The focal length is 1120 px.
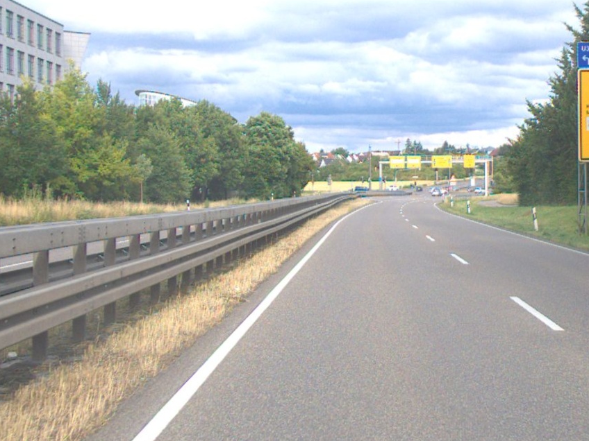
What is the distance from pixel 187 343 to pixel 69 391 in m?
3.19

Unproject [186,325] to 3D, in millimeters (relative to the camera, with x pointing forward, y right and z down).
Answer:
(12138, -1140, 1063)

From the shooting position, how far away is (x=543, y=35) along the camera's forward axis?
41.0m

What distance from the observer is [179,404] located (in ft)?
26.8

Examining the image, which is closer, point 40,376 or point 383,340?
point 40,376

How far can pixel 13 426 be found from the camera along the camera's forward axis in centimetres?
708

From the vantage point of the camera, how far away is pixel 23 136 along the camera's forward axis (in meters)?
74.0

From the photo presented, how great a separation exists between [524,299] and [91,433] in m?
9.85

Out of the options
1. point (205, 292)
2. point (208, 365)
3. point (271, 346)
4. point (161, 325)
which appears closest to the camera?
point (208, 365)

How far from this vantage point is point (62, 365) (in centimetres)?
991

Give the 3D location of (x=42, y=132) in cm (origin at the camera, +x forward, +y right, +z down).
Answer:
(7395, -1615, -547)

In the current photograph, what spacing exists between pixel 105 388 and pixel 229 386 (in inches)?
37.3

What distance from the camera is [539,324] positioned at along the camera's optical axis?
13.1 meters

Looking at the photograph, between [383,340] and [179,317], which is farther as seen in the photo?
[179,317]

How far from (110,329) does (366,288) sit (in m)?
6.37

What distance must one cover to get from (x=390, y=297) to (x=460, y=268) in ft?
21.3

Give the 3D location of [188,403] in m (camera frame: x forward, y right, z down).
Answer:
(8.23, -0.76, 1.26)

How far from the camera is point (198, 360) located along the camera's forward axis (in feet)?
33.7

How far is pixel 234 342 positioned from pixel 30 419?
4.42 metres

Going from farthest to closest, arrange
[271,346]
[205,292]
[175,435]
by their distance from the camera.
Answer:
1. [205,292]
2. [271,346]
3. [175,435]

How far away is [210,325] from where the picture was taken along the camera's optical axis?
1270 cm

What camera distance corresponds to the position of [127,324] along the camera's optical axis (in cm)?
1243

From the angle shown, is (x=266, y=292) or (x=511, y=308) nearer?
(x=511, y=308)
